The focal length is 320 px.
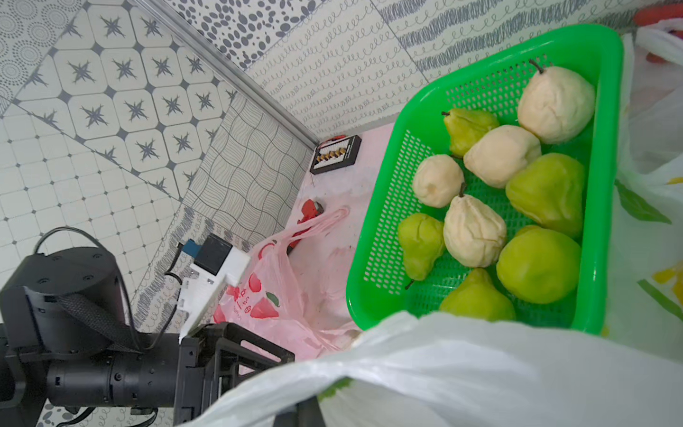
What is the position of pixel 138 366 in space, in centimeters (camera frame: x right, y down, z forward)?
(-16.3, 11.4, 22.9)

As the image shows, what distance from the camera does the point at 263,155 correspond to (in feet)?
2.783

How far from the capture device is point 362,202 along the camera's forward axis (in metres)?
0.662

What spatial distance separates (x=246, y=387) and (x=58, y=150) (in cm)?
69.6

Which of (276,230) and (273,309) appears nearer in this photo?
(273,309)

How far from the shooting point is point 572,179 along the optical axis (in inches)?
14.68

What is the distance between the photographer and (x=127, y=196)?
0.611 m

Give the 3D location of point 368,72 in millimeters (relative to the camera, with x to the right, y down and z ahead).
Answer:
(48, -263, 670)

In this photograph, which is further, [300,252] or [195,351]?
[300,252]

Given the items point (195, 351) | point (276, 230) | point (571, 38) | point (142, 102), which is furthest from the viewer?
point (276, 230)

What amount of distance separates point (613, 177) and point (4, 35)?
34.68 inches

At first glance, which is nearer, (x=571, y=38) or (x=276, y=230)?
(x=571, y=38)

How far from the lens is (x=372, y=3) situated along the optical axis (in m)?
0.543

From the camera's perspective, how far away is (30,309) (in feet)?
0.612

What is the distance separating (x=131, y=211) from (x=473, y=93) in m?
0.661

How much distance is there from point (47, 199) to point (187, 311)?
1.612ft

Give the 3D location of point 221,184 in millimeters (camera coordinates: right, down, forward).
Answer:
(-302, -68, 762)

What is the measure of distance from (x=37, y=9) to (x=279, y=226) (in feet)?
2.133

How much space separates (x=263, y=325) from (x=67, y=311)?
1.137 feet

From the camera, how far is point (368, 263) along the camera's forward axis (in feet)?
1.536

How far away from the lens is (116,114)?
23.80 inches

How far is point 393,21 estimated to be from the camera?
56.1 centimetres

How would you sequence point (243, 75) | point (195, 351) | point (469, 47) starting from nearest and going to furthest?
1. point (195, 351)
2. point (469, 47)
3. point (243, 75)
